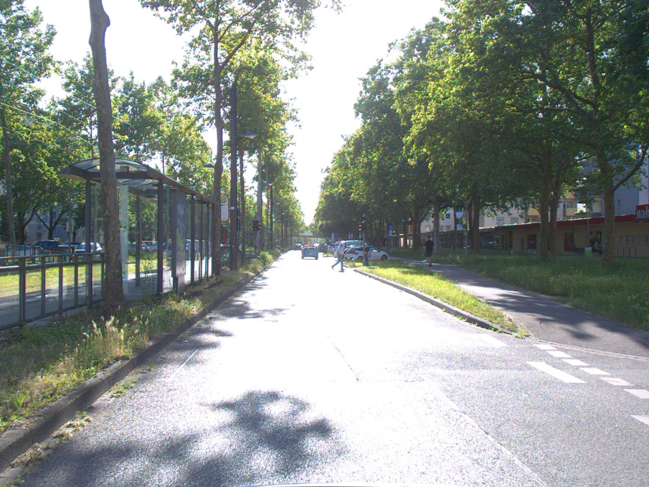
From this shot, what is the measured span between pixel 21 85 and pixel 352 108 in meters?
33.7

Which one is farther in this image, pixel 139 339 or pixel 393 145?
pixel 393 145

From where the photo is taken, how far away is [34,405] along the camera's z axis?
17.7 feet

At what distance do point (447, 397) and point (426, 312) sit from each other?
8681 millimetres

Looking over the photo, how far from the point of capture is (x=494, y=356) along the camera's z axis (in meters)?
9.32

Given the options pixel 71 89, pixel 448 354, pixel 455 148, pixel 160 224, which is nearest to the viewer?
pixel 448 354

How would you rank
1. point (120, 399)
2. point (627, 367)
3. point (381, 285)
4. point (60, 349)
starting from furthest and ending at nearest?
point (381, 285) → point (627, 367) → point (60, 349) → point (120, 399)

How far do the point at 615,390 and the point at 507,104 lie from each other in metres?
25.2

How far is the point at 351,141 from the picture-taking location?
64.9 metres

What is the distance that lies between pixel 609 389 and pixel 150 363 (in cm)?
538

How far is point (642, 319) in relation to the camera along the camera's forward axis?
1206 cm

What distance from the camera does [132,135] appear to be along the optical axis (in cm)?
5749

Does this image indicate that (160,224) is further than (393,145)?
No

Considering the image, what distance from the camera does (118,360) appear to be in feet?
24.9

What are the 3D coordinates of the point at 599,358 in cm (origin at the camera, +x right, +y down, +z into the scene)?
(391, 155, 934)

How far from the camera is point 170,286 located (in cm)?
1368

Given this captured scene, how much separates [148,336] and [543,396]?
5251mm

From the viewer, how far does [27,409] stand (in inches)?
208

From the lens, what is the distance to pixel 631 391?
23.1ft

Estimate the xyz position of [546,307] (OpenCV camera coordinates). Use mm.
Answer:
(4991, 1376, 14779)

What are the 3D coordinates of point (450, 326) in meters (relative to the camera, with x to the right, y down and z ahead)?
(2.44, 1.53, 12.65)

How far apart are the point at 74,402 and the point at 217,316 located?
7852 mm

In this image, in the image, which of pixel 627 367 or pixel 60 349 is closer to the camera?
pixel 60 349
